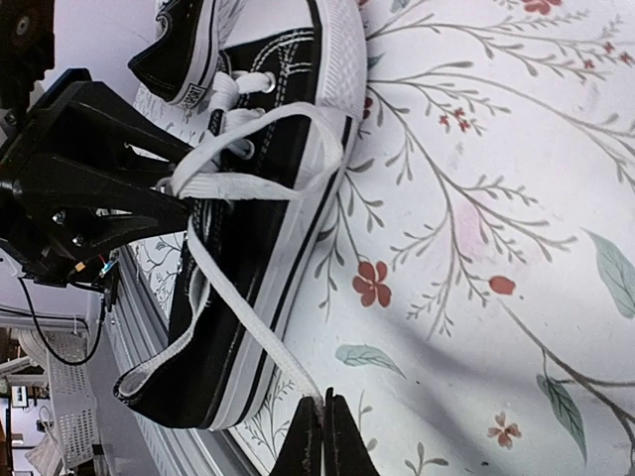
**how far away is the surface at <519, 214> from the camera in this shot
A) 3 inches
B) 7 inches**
A

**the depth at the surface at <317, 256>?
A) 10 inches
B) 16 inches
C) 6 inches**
C

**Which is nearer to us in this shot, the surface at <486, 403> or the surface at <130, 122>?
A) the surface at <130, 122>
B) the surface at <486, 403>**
B

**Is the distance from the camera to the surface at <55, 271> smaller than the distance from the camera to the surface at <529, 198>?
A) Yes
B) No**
B

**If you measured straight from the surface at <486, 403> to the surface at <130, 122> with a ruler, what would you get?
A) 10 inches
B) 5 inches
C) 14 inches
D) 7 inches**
D

